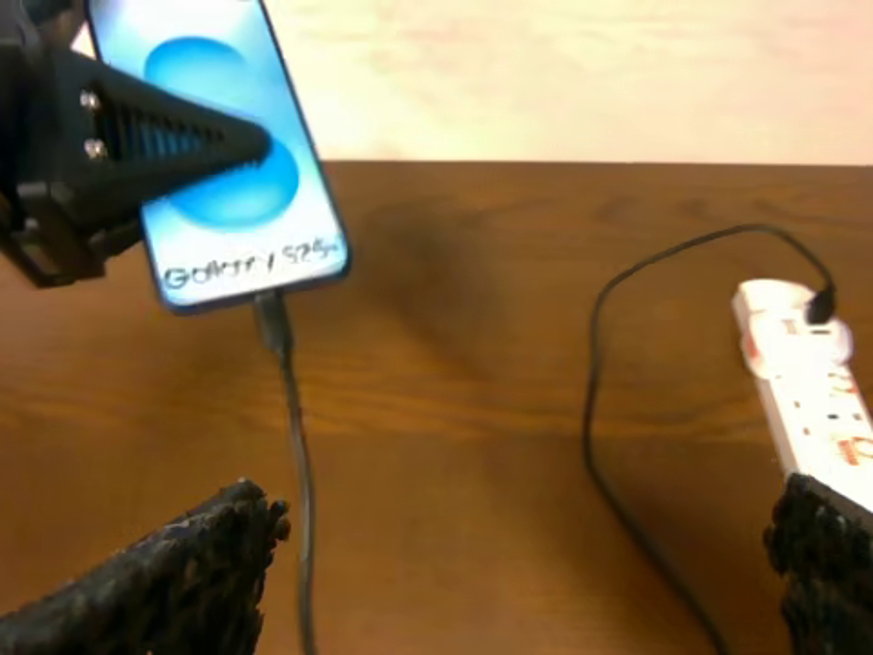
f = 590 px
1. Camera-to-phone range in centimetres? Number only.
23.5
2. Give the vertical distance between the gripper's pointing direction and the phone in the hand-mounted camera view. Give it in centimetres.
0.7 up
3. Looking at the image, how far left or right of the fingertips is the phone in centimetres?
10.8 to the left
